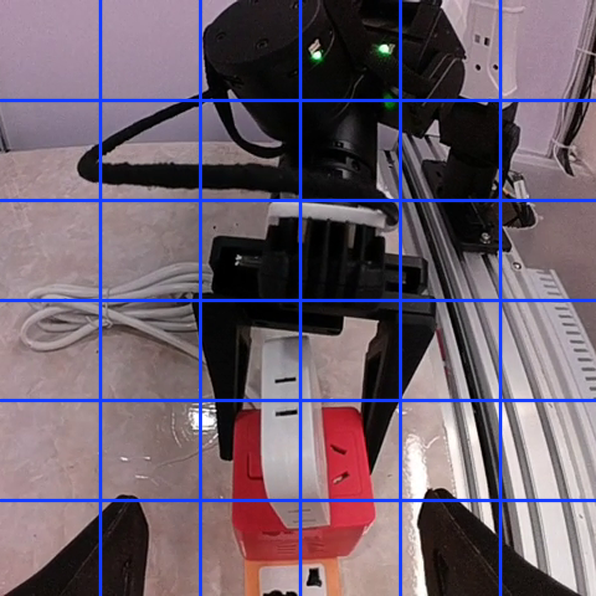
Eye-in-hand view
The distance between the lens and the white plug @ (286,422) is 13 cm.
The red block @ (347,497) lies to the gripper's right.
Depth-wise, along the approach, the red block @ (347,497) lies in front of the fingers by 5 cm.
